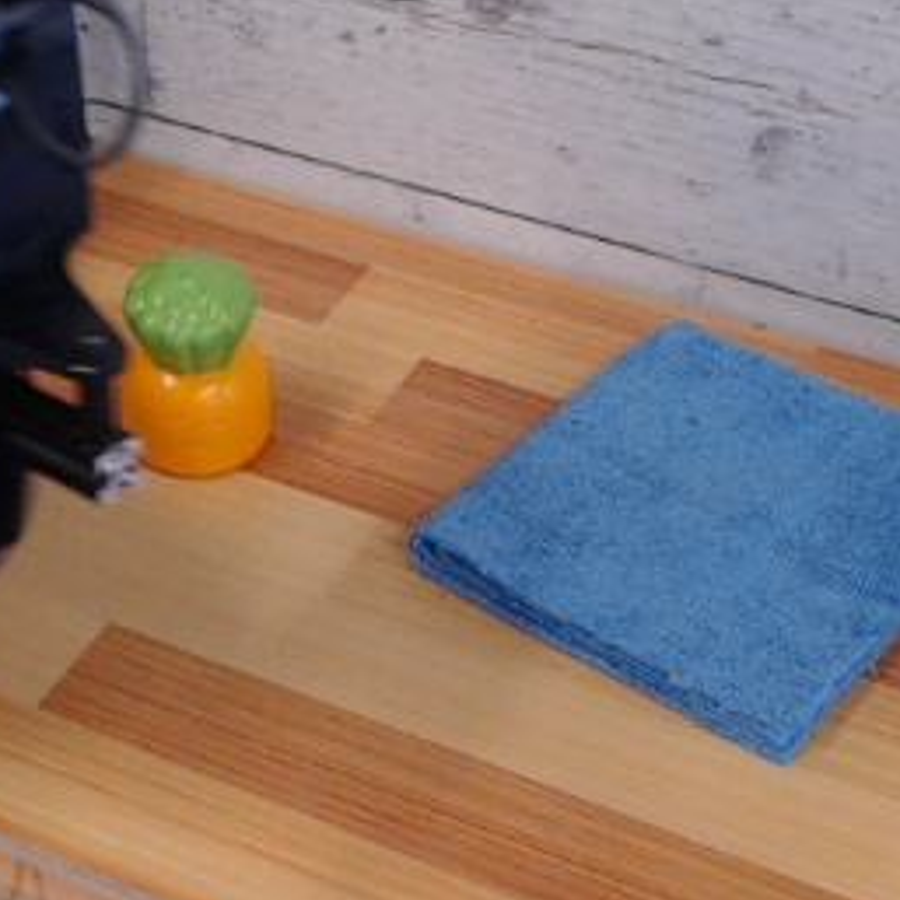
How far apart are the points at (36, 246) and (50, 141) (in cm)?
1.9
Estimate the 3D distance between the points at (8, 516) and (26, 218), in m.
0.062
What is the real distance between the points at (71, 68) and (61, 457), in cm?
6.8
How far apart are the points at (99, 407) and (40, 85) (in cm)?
5.7
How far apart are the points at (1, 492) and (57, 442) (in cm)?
4.4
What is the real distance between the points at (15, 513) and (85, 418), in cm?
5.6
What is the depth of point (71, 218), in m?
0.386
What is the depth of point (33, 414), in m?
0.371
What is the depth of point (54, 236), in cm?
38.3
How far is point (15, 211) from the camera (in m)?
0.375
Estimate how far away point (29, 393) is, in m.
0.376
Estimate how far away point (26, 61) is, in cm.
36.2
